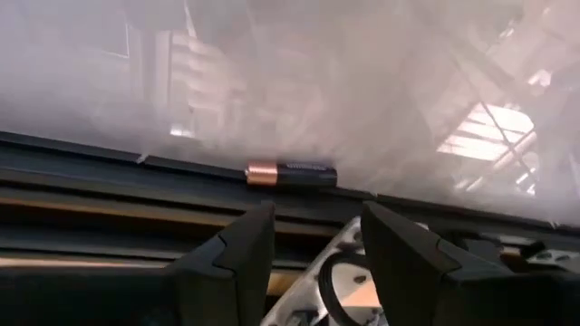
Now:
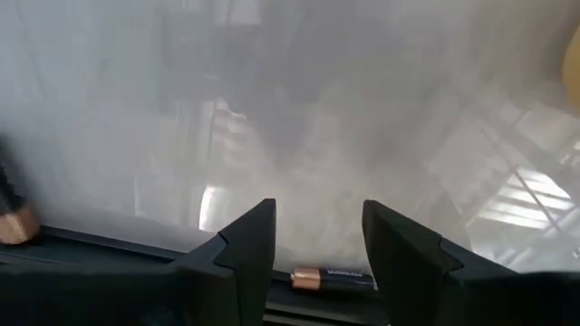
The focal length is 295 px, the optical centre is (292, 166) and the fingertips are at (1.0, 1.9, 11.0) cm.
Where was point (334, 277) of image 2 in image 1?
[294, 171]
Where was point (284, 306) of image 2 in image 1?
[235, 203]
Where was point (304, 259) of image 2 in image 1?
[258, 152]
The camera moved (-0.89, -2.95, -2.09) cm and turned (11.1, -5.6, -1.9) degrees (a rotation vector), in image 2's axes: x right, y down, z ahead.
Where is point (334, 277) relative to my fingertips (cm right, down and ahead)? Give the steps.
In image 1: (294, 171)
Lens distortion: small
Without the rotation = (294, 171) rotated by (-11.1, 5.6, 1.9) degrees = (322, 230)
Disparity in y = 230 - 277 = -47 px
Pixels from centre = 230 - 166 = 64 px
Depth = (focal length * move down - pixels from centre * move ahead) / disparity = (295 * (-2.95) - 64 * (-2.09)) / (-47) = (-870.25 - (-133.76)) / (-47) = -736.49 / (-47) = 15.7 cm
Right of the camera = (x - centre x) * depth / focal length = (334 - 292) * 15.7 / 295 = 2.2 cm
Down from the camera = (y - centre y) * depth / focal length = (277 - 166) * 15.7 / 295 = 5.9 cm
Offset = (right, down, depth) - fingertips = (2.2, 5.9, 15.7) - (1.0, 1.9, 11.0) = (1.2, 4.0, 4.7) cm
Would the fingertips close on that exact spot? no
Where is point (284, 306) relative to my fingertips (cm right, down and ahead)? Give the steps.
In image 1: (235, 203)
Lens distortion: small
Without the rotation = (235, 203) rotated by (-11.1, 5.6, 1.9) degrees = (261, 261)
Disparity in y = 261 - 306 = -45 px
Pixels from centre = 261 - 166 = 95 px
Depth = (focal length * move down - pixels from centre * move ahead) / disparity = (295 * (-2.95) - 95 * (-2.09)) / (-45) = (-870.25 - (-198.55)) / (-45) = -671.7 / (-45) = 14.9 cm
Right of the camera = (x - centre x) * depth / focal length = (284 - 292) * 14.9 / 295 = -0.4 cm
Down from the camera = (y - centre y) * depth / focal length = (306 - 166) * 14.9 / 295 = 7.1 cm
Offset = (right, down, depth) - fingertips = (-0.4, 7.1, 14.9) - (1.0, 1.9, 11.0) = (-1.4, 5.2, 3.9) cm
Would the fingertips close on that exact spot? no
